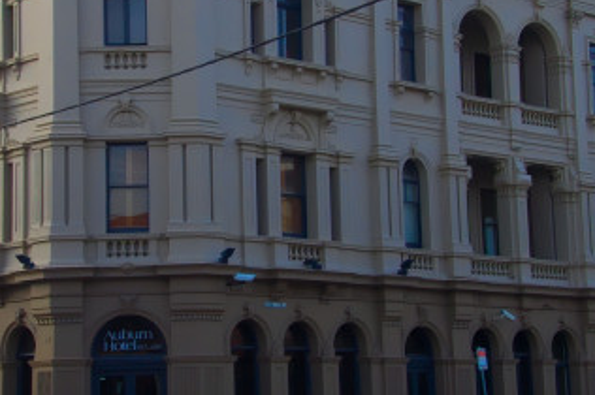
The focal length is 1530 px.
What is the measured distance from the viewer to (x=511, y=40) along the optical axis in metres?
39.8

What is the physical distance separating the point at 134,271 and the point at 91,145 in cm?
285

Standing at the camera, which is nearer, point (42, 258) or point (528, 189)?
point (42, 258)

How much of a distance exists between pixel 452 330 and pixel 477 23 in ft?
27.7

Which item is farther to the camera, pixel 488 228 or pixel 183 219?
pixel 488 228

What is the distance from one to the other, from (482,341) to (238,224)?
28.8 feet

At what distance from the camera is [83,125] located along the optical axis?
3212 centimetres

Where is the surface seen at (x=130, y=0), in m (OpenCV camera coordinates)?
(-3.60, -4.25, 32.87)

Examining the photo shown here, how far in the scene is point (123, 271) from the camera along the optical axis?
103 feet

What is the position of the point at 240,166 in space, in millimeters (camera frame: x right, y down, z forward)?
(-1237, -669, 33008)

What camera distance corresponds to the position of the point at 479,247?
39.7 meters

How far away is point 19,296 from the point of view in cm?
3247

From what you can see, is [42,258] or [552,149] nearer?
[42,258]

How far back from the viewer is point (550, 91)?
41221 millimetres

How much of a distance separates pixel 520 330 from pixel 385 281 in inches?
220

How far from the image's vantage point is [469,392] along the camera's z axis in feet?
122

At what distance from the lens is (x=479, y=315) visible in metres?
37.9

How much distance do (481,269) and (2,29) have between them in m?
13.3

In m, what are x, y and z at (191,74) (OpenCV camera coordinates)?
(-2.24, -2.59, 32.12)

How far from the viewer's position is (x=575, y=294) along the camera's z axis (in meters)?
40.4

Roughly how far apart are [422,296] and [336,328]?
121 inches
